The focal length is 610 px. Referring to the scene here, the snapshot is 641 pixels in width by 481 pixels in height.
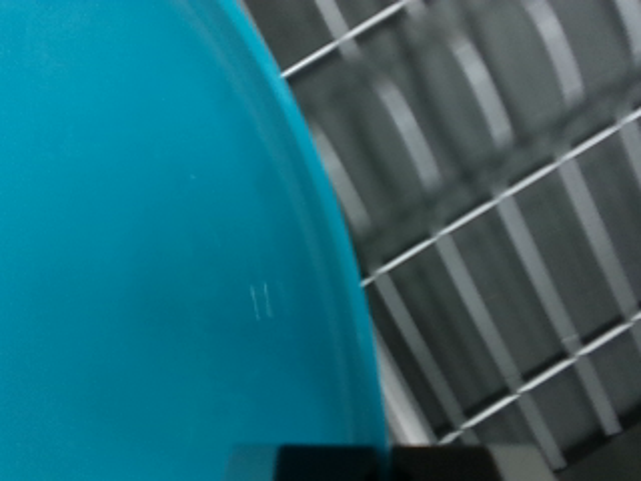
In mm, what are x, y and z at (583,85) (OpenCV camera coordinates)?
(115, -70, 281)

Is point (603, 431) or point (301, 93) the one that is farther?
point (603, 431)

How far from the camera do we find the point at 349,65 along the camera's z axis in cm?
26.8

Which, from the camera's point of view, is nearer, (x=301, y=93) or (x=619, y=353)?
(x=301, y=93)

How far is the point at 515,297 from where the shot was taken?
29.0 centimetres

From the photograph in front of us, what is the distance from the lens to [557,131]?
28.2cm

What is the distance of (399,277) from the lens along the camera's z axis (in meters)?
0.282

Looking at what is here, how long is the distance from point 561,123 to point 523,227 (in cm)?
5.0

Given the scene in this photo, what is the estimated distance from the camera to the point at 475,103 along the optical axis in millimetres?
276

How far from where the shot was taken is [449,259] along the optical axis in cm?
28.4

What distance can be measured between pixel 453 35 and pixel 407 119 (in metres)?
0.041

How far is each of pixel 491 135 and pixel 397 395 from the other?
0.447ft

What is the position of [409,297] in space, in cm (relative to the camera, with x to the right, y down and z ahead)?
(3.7, 2.7, 28.4)

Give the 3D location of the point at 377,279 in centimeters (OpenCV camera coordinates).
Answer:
(2.1, 1.8, 27.9)

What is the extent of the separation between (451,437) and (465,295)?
0.066m

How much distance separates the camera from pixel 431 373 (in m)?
0.289

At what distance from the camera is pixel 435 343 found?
28.8 centimetres

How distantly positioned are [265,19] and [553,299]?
0.183 meters

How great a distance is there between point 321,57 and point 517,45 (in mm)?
89

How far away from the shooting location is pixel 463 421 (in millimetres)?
288
